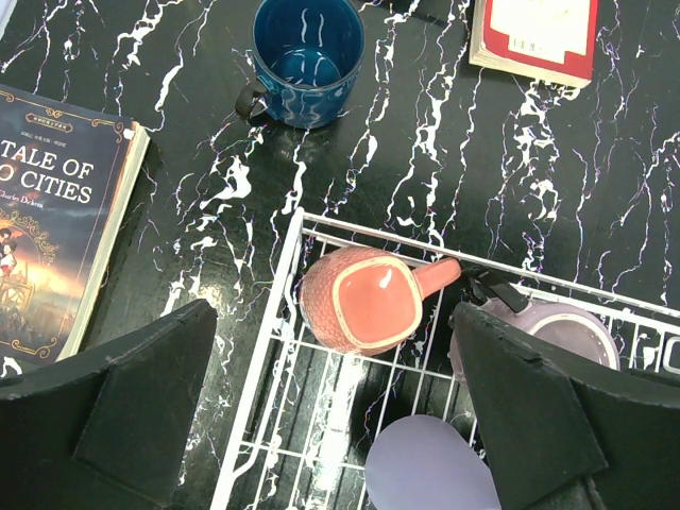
(1) How big is the sideways gap from the hand to the dark blue cup at column 308, row 41, and which way?
Solution: left: 3.0 cm
(2) How big is the sideways gap from the hand to the terracotta cup at column 362, row 296, and which way?
Solution: right: 1.3 cm
(3) gripper pushed 4 cm where it points... still short of the terracotta cup at column 362, row 296?
Solution: yes
(4) How far ahead, along the approach direction, is the dark blue cup at column 308, row 41 from the gripper fingers?
Solution: about 30.9 cm
